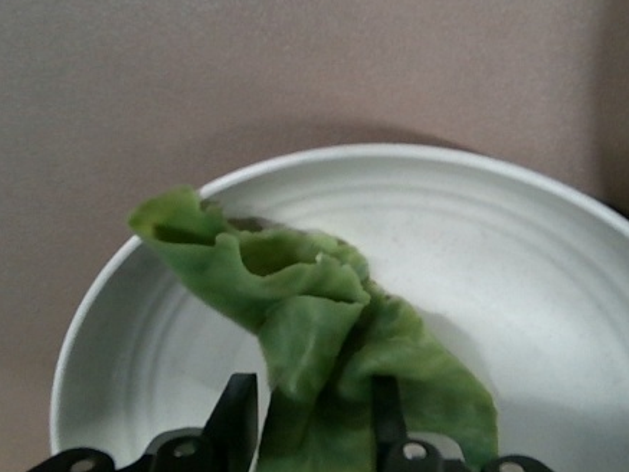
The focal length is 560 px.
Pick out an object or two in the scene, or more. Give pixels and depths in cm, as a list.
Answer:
- beige plate [602, 323]: 14.2 cm

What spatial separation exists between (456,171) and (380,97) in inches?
1.31

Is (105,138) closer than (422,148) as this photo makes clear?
No

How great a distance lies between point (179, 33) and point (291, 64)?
0.108ft

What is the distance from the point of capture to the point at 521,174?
124 millimetres

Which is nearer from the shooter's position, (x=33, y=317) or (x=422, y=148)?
(x=422, y=148)

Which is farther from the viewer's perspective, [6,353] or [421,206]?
[6,353]

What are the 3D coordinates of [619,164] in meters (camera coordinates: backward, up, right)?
(-0.142, 0.019, 0.081)

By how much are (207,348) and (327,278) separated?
0.054 meters

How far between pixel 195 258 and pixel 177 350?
52 mm

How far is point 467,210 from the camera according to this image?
14.0 centimetres

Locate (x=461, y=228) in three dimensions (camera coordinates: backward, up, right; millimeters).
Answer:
(-145, 2, 39)

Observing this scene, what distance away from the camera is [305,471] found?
0.158 m

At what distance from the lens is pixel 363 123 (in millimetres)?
153

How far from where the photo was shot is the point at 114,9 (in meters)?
0.157

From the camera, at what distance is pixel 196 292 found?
0.479 feet

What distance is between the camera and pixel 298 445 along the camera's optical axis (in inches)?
6.10

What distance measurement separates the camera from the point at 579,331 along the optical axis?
0.147m
